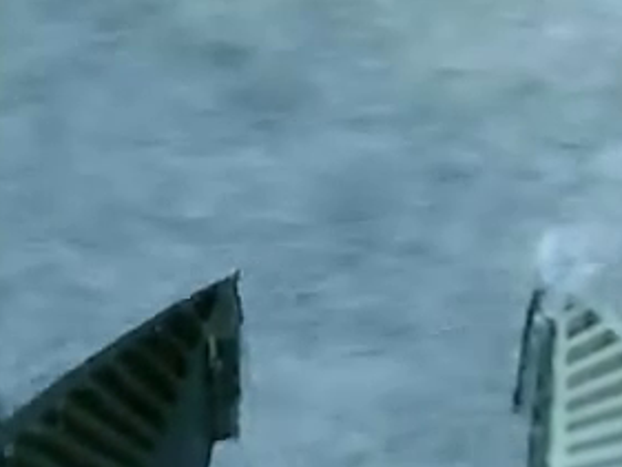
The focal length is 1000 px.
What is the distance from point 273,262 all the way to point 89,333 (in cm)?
3.5

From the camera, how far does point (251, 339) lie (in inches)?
6.19

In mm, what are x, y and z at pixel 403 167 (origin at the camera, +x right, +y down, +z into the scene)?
(14, -10, 147)

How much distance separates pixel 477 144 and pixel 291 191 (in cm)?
2.9

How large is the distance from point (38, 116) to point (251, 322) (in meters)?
0.050

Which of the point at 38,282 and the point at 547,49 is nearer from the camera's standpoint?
the point at 547,49

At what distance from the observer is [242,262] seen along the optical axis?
15.7 centimetres

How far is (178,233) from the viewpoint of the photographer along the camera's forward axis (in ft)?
0.524

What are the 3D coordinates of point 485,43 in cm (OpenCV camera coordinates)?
(2.5, -2.7, 14.2)

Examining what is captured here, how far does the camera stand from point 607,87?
0.138 m

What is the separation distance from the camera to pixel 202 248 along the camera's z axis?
0.159 meters

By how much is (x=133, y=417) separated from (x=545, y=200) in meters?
0.066

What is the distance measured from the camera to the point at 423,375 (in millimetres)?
149

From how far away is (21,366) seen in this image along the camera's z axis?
17.1cm

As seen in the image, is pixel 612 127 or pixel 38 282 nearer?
pixel 612 127

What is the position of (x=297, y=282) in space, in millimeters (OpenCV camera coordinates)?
(-2, 7, 154)

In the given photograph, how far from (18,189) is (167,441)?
7.7 cm

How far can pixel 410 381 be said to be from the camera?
15.0cm

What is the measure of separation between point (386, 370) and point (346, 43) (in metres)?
0.049

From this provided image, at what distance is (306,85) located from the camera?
15.1cm
